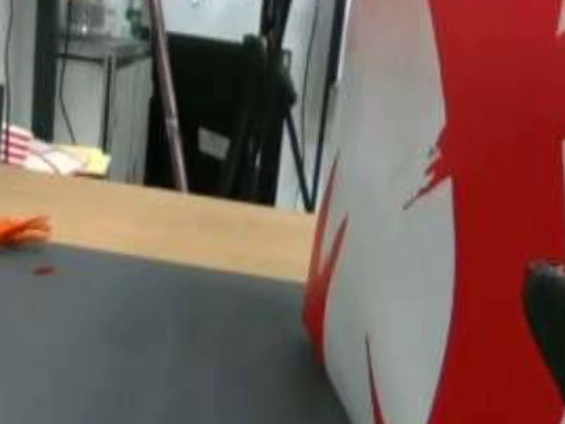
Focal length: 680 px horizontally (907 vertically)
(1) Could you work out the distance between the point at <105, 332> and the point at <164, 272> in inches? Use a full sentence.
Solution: The Euclidean distance from the point at <105, 332> to the point at <164, 272> measures 5 in.
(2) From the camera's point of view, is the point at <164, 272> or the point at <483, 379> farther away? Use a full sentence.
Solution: Between the point at <483, 379> and the point at <164, 272>, the greater distance from the camera belongs to the point at <164, 272>.
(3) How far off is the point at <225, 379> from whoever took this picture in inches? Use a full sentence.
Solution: Along the camera's viewing axis, the point at <225, 379> is 15 in out.
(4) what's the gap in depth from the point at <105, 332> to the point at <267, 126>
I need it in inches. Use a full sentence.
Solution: Along the depth axis, the point at <267, 126> lies beyond the point at <105, 332> by 74 in.
